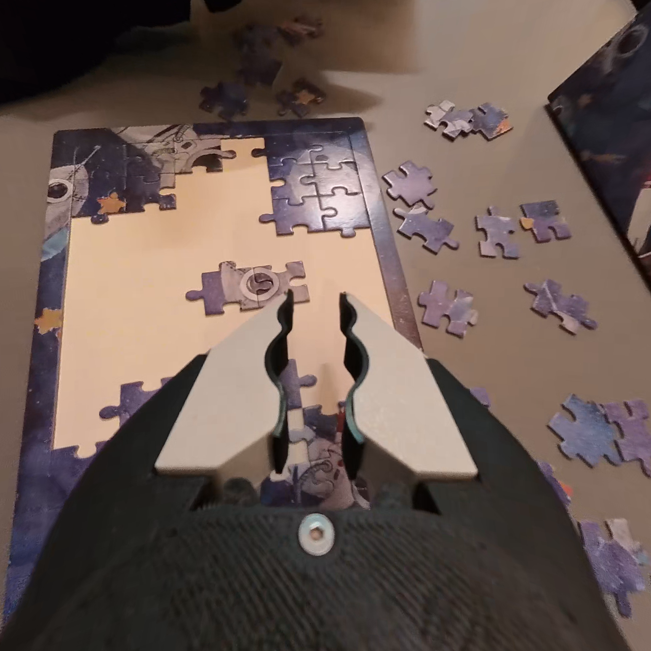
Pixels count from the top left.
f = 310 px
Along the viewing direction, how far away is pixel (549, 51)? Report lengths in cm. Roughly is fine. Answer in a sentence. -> Pixel (549, 51) lies at roughly 28 cm from the camera.
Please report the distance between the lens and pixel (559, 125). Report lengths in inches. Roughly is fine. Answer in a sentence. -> Pixel (559, 125) appears at a camera distance of 10 in.
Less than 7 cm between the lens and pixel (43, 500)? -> No
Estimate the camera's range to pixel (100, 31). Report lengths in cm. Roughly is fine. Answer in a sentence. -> From the viewpoint of this photo, pixel (100, 31) is 21 cm away.
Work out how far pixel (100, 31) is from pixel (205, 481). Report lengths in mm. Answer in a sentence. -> Going straight from pixel (100, 31) to pixel (205, 481) covers 306 mm.
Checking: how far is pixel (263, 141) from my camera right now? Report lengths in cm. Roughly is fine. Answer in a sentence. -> Along the camera's viewing axis, pixel (263, 141) is 22 cm out.
